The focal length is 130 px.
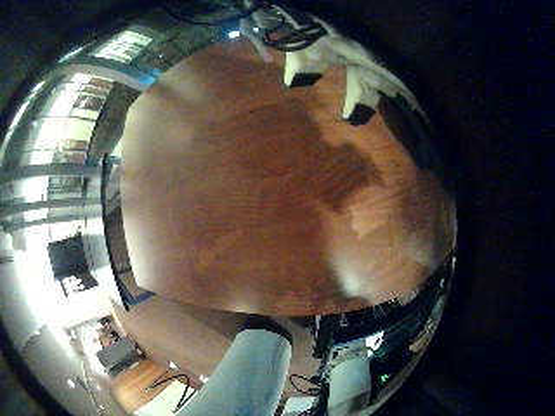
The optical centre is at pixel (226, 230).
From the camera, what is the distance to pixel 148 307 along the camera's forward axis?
1890 millimetres

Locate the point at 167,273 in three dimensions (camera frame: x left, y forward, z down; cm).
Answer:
(11.0, 22.5, 8.0)

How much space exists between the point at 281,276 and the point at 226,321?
4.321ft

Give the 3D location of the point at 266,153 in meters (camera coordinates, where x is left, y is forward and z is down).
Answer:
(-0.045, 0.127, -0.086)

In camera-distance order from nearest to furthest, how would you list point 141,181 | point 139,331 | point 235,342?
point 141,181, point 235,342, point 139,331

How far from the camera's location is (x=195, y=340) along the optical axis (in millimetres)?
1436

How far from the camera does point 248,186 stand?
0.141 meters

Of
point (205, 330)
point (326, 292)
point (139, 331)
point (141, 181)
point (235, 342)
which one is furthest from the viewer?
point (139, 331)

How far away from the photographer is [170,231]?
0.206 m

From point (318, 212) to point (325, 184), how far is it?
2.9 centimetres

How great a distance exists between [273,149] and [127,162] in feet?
1.170

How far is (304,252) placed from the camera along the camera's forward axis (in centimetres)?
12.3

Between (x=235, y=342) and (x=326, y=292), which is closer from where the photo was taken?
(x=326, y=292)

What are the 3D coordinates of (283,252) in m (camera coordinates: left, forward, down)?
(-0.062, 0.133, 0.023)

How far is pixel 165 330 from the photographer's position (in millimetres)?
1750

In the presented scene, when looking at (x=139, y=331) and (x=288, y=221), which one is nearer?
(x=288, y=221)

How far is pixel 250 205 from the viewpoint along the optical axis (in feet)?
0.470

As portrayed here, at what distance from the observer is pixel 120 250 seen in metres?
1.988

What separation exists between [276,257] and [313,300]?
70 mm

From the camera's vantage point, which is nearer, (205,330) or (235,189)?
(235,189)

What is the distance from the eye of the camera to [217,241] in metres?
0.168

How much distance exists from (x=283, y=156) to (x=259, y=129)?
47 mm

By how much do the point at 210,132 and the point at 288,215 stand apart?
0.151m
